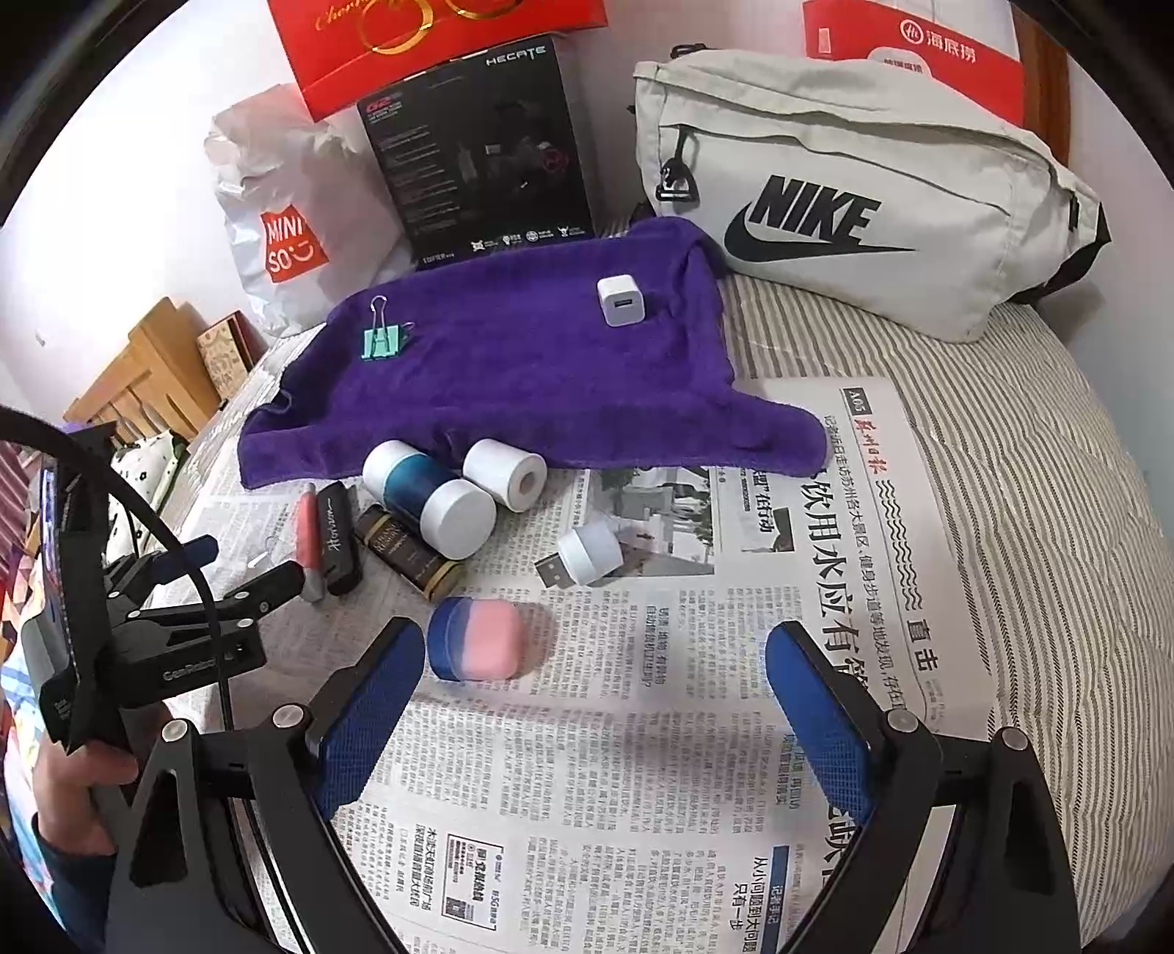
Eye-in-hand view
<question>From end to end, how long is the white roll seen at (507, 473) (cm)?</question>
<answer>4.1 cm, roughly.</answer>
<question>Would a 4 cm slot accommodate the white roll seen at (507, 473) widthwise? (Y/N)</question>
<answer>Y.</answer>
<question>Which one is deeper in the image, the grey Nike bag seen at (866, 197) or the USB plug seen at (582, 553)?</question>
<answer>The grey Nike bag, by depth.</answer>
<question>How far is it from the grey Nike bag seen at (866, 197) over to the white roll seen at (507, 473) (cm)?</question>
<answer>Somewhere around 29.2 cm.</answer>
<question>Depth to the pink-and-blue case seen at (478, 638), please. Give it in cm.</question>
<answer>It's about 16.7 cm away.</answer>
